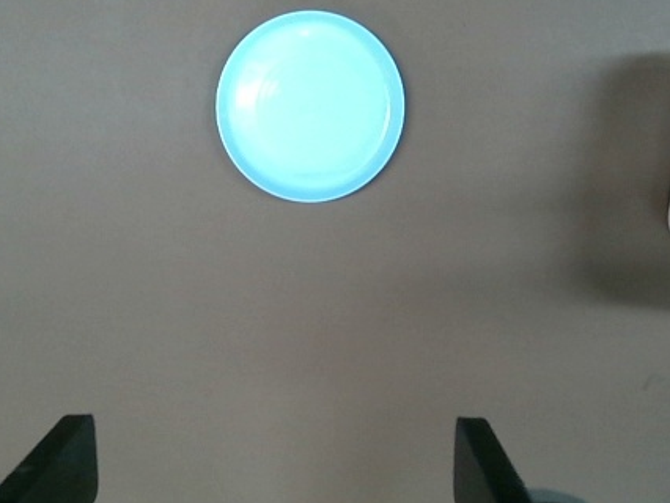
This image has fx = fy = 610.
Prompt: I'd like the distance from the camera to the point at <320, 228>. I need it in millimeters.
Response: From the viewpoint of this photo, the point at <320, 228> is 635 millimeters away.

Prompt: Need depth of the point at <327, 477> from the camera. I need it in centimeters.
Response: From where the picture was taken, the point at <327, 477> is about 69.0 centimeters away.

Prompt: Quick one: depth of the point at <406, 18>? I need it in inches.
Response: The distance between the lens and the point at <406, 18> is 23.3 inches.

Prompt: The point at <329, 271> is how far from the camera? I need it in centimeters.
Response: The z-distance from the camera to the point at <329, 271> is 64.3 centimeters.

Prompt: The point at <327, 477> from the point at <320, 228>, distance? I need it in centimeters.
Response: Straight-line distance, the point at <327, 477> to the point at <320, 228>: 28.0 centimeters.

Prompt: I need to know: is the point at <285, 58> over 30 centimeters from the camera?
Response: yep

